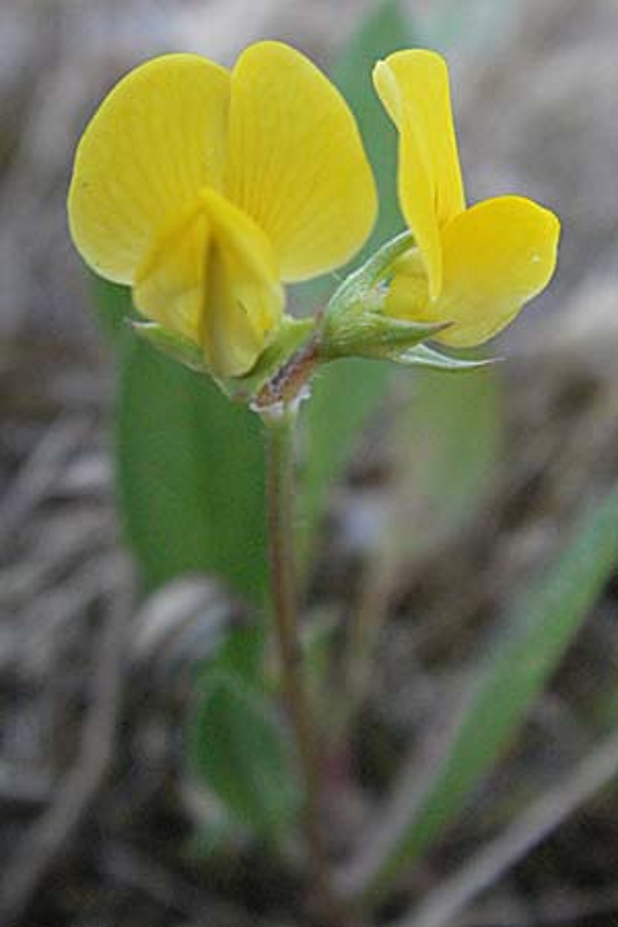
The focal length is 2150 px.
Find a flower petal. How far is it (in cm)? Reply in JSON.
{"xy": [423, 149], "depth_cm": 8.5}
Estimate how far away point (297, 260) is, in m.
0.090
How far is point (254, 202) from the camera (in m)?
0.089
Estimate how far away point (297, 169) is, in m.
0.087
